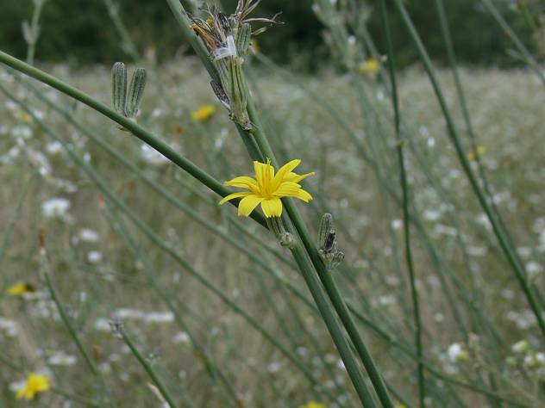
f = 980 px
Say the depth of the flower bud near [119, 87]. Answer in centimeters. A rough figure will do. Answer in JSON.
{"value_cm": 20}
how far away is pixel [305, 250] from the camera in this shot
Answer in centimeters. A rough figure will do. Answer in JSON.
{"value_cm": 20}
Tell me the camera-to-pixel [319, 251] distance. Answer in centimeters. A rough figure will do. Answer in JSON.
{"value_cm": 20}
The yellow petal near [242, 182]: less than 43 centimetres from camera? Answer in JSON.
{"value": true}
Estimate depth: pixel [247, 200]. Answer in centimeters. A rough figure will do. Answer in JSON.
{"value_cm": 20}
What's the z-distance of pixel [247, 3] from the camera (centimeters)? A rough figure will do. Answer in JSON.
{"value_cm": 20}
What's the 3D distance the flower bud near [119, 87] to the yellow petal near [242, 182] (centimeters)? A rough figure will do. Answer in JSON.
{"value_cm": 3}
